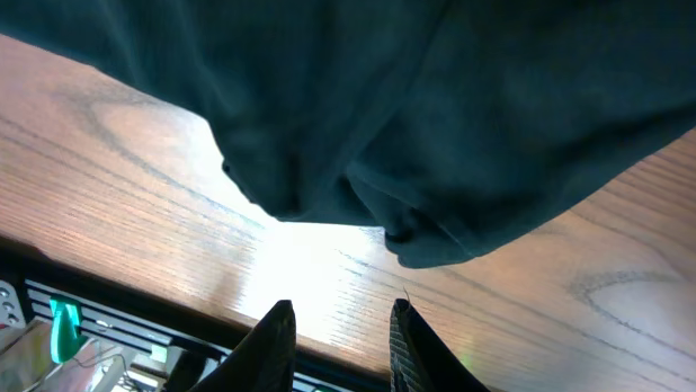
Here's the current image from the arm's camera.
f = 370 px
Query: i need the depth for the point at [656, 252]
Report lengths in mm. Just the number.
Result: 214
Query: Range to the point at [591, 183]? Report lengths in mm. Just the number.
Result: 188
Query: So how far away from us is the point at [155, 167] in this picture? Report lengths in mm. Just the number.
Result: 233
